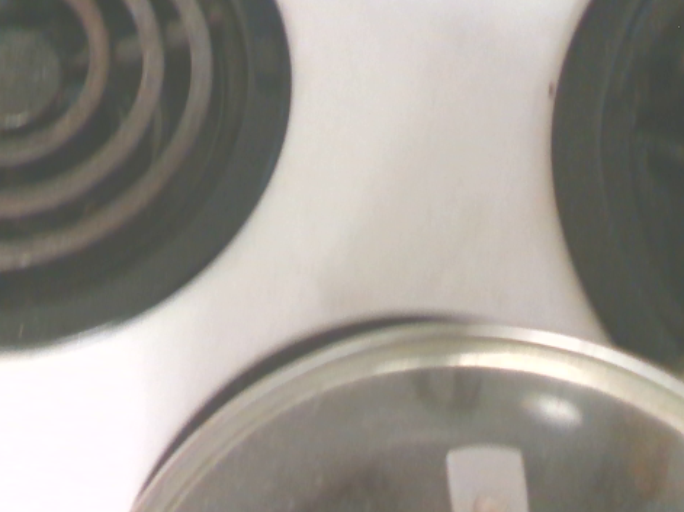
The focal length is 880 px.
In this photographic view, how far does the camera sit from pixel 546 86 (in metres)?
0.303

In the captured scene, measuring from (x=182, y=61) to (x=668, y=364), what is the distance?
181 millimetres

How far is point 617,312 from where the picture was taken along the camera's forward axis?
27.3cm

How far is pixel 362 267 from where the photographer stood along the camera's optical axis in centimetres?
28.5

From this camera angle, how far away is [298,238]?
286 mm

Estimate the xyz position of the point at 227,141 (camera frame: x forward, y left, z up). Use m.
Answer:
(0.289, 0.038, 0.038)

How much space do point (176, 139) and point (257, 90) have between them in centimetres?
3.3

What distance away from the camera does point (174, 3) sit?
0.299 m

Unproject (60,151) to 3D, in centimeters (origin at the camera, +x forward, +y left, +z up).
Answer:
(28.0, 9.1, 3.4)

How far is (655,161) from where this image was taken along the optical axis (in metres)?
0.294

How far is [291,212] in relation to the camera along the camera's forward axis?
0.289m

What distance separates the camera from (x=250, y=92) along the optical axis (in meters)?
0.294

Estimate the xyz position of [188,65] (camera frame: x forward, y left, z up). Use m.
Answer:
(0.294, 0.052, 0.064)

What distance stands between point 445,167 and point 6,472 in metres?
0.168

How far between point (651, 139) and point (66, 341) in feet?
0.654

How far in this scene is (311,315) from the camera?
280 millimetres

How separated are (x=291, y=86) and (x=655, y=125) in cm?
12.2

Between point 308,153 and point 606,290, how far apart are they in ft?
0.341
